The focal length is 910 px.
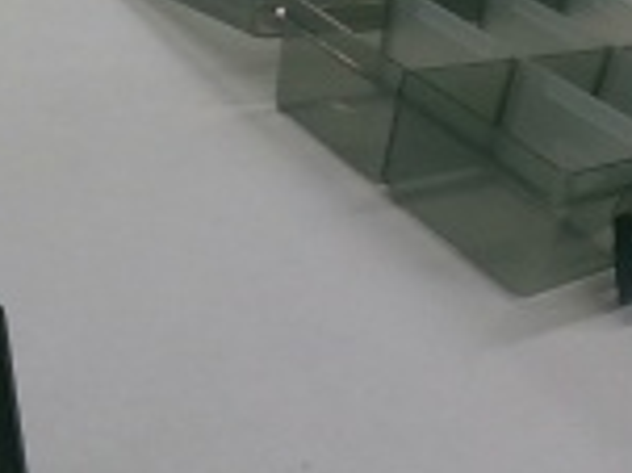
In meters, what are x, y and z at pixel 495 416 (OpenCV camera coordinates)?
(0.042, 0.042, 0.208)

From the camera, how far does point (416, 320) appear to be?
0.771 ft

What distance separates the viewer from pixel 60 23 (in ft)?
1.183

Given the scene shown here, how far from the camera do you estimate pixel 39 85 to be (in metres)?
0.313

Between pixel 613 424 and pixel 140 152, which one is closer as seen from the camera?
pixel 613 424

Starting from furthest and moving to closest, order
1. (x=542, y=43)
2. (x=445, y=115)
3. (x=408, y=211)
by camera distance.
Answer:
(x=542, y=43) → (x=408, y=211) → (x=445, y=115)

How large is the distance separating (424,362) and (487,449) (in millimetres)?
30

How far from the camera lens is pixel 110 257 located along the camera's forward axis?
23.8 cm

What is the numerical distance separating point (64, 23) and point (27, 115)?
0.079 meters

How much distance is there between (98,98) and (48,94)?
0.016 metres

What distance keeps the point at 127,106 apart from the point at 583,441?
0.611ft

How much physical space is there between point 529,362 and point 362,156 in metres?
0.096

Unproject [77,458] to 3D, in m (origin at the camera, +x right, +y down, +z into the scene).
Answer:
(-0.047, 0.044, 0.179)

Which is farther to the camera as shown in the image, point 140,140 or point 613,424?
point 140,140

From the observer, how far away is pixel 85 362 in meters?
0.203

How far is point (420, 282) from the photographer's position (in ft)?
0.821

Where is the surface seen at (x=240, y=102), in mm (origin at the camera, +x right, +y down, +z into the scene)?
(-26, -46, 328)

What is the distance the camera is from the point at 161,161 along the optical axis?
284 millimetres

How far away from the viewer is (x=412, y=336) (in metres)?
0.229

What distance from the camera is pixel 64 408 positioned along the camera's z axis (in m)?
0.190

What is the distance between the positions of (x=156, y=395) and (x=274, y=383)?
0.027 meters

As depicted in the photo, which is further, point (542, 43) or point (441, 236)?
point (542, 43)

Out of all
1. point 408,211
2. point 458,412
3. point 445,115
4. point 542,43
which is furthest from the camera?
point 542,43
